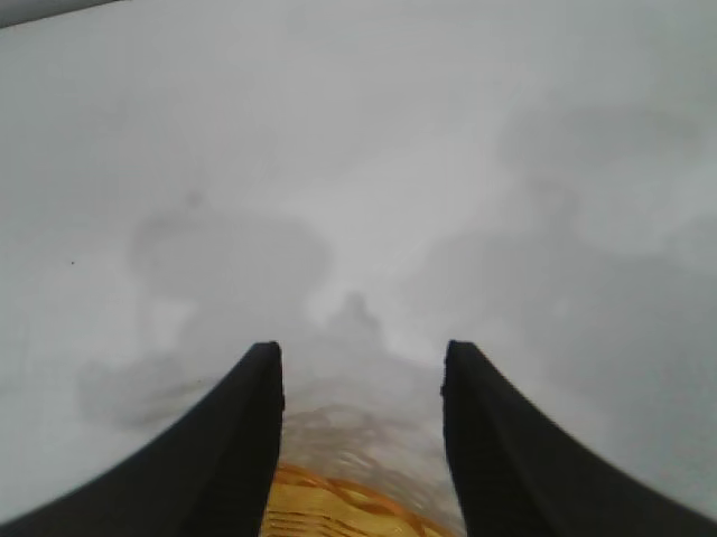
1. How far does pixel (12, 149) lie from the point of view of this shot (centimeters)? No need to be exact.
Around 26 centimeters.
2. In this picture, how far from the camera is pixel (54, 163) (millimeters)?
Its depth is about 259 millimeters.
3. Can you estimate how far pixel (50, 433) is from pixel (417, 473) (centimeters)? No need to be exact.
Somewhere around 16 centimeters.
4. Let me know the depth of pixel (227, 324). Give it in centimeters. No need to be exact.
Its depth is about 25 centimeters.
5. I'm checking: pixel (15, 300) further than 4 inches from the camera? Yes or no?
yes
